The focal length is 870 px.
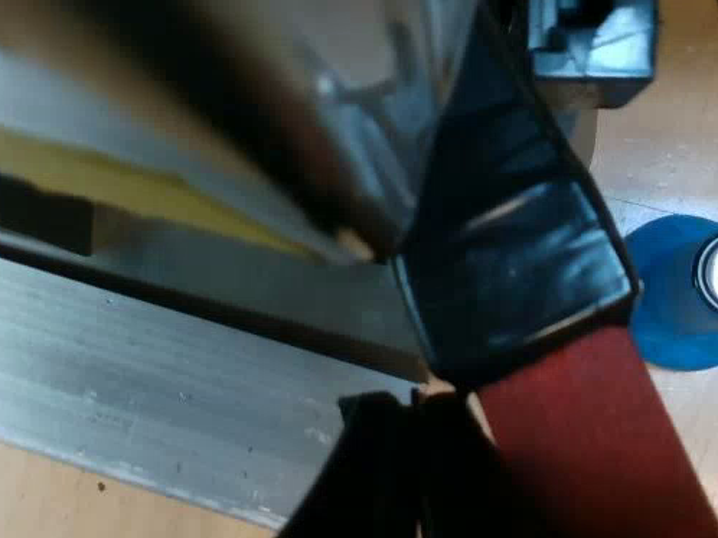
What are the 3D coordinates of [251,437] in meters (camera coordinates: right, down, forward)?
(-0.029, 0.046, 0.240)

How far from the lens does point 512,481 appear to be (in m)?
0.090

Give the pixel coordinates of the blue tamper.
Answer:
(707, 293)

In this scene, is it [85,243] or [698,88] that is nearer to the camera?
[85,243]

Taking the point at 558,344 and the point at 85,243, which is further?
the point at 85,243

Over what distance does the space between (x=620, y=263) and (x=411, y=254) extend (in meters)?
0.022

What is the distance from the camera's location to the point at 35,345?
246mm

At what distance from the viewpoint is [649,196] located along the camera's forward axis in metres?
0.290

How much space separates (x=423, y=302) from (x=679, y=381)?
21.4cm

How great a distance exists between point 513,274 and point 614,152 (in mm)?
216

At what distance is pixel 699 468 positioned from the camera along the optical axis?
27.9 centimetres

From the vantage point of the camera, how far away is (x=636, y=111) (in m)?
0.294

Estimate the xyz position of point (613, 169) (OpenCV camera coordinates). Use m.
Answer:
(0.086, -0.034, 0.292)

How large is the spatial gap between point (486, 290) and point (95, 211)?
17.7 cm

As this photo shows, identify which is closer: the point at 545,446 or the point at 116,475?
the point at 545,446

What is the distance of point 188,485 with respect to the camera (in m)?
0.239

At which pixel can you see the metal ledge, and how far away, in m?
[152,387], 0.243 m

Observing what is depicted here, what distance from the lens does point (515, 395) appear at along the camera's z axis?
91mm

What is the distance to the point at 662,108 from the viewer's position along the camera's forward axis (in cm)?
29.3
